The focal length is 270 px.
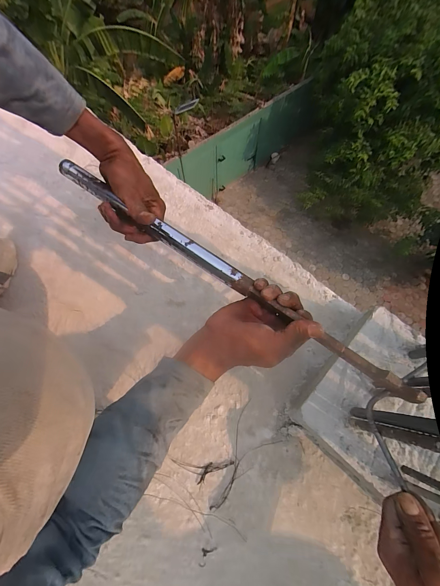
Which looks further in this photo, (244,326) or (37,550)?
(244,326)

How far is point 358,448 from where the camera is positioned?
371mm

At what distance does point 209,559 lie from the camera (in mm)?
387

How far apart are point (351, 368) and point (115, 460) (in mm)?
340

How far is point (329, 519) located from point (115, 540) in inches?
12.49

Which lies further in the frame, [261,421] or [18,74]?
[261,421]

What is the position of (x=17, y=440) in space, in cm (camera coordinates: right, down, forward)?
(-7.0, 5.1, 9.3)

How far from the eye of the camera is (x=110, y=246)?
561 mm

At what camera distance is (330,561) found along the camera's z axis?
383 mm

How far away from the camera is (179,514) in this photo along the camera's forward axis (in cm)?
40.6

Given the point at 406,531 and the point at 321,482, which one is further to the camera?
the point at 321,482

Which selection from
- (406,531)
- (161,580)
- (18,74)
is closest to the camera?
(406,531)

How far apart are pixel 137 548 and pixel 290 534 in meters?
0.225

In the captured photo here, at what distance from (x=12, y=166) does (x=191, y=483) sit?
0.780m

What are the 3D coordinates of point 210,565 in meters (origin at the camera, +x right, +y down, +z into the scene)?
(-0.014, 0.390, 0.384)

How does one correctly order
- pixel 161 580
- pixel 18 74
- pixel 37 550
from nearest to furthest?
1. pixel 37 550
2. pixel 18 74
3. pixel 161 580

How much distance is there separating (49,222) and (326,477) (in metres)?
0.713

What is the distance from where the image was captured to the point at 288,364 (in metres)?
0.470

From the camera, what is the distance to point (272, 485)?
415mm

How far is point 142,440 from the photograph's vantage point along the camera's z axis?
26.6 cm

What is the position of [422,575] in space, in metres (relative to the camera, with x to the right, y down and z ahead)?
(0.177, 0.246, 0.235)

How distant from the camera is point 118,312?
20.24 inches

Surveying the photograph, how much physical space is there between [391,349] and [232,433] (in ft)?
0.932
